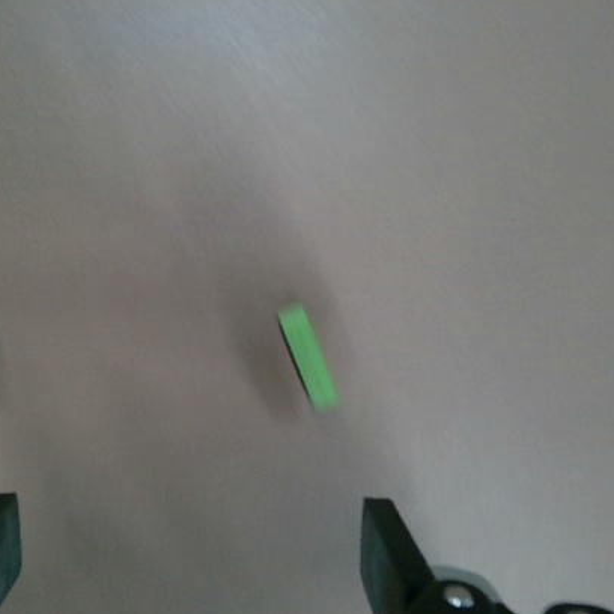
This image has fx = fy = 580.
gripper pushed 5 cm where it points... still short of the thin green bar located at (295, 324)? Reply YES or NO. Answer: NO.
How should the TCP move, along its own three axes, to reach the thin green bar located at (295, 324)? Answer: Right by 3.0 cm / up by 5.0 cm / forward by 2.0 cm.
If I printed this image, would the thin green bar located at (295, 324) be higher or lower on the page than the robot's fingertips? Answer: Higher.
